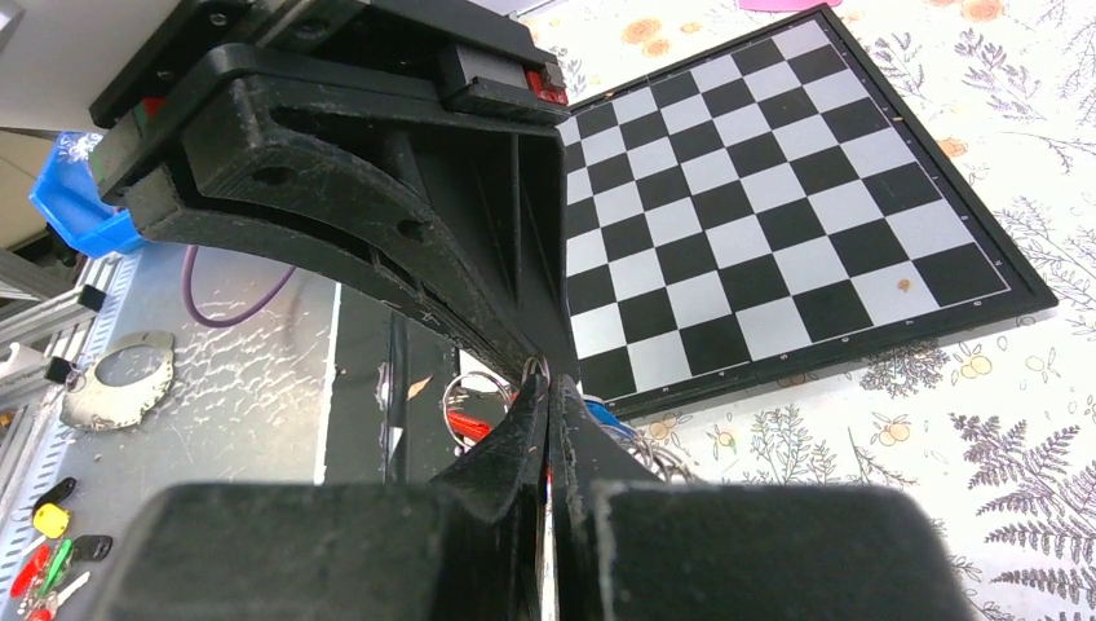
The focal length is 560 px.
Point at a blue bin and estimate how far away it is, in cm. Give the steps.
Position in the image: (93, 227)
Opposite edges: (54, 145), (102, 255)
Span in the image = √((102 − 54)² + (255 − 145)²) = 120 px
Real span ≈ 15.4 cm
Depth = focal length × real span / span in the image = 560 × 15.4 / 120 = 71.9 cm
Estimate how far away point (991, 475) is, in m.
0.28
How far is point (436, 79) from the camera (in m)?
0.13
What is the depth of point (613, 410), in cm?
35.6
